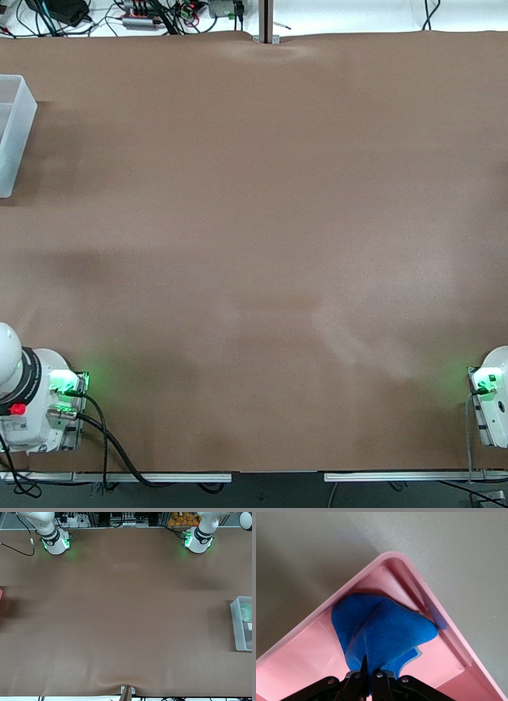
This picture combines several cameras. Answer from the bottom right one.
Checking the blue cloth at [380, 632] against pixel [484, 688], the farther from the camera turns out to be pixel [484, 688].
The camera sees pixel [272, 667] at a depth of 9.2 in.
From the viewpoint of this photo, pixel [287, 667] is 9.3 in away.
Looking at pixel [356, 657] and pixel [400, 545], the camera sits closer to pixel [356, 657].
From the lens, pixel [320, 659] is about 9.2 in away.
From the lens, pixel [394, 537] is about 7.3 in away.
